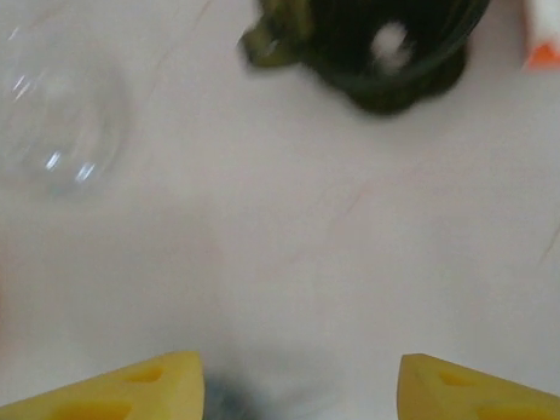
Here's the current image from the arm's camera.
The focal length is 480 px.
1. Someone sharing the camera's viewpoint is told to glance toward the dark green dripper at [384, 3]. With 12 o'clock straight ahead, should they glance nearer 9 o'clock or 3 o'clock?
3 o'clock
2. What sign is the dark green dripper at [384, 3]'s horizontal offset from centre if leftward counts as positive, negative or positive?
negative
